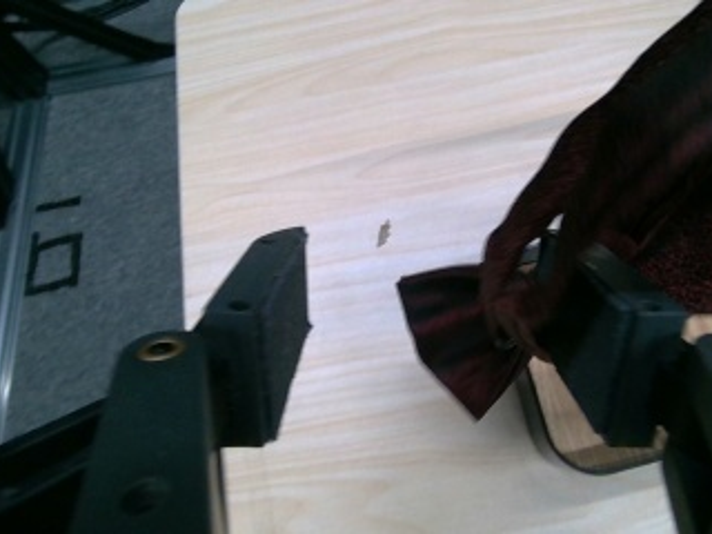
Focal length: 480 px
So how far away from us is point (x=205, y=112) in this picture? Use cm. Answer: 31.2
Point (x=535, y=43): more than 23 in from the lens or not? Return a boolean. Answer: false
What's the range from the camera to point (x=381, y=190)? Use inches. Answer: 10.8
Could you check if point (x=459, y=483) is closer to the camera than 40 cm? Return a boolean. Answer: true
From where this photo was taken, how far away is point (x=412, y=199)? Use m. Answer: 0.269
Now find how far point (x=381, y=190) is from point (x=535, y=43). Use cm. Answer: 14.2
